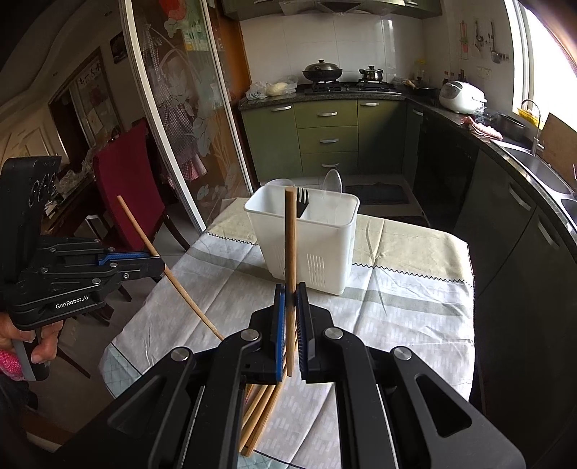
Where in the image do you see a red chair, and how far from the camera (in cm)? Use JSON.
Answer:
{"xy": [126, 180], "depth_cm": 84.5}

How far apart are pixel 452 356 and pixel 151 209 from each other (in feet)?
4.596

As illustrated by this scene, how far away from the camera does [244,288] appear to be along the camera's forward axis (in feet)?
1.277

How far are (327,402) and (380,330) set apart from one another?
0.432 feet

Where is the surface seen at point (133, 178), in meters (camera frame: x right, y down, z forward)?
(-0.774, -0.300, 0.898)

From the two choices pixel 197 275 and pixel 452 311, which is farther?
pixel 197 275

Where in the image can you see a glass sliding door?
(180,119)

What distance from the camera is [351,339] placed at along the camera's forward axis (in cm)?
7.3

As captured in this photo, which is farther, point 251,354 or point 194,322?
point 194,322

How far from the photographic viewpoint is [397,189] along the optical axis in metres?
1.665

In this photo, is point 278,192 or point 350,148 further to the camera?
point 350,148

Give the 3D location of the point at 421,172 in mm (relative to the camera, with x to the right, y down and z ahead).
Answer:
(943, -462, 1305)

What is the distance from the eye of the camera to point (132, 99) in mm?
1780

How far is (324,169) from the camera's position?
1.789 meters

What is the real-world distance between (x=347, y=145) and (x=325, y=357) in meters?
1.778

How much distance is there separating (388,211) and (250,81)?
1699 mm

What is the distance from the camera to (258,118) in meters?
1.496

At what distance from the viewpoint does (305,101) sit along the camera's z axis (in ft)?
4.519

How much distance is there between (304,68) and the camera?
1583mm
